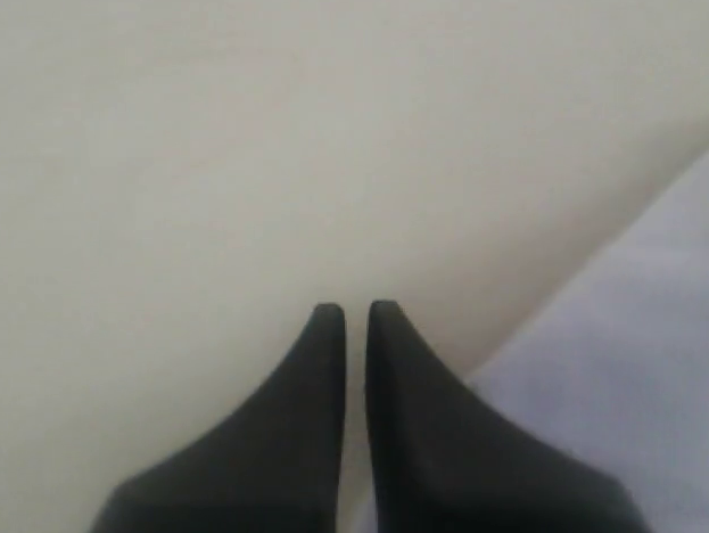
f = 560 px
Give me the direct distance from point (x=415, y=314) to point (x=483, y=272). Give it in centimetres. Format: JSON
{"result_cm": 2.0}
distance from camera to point (x=250, y=71)? Give it in centimetres. Format: JSON
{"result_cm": 15.1}
Point (x=93, y=64) — depth? Give it in centimetres. Format: JSON
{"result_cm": 15.1}
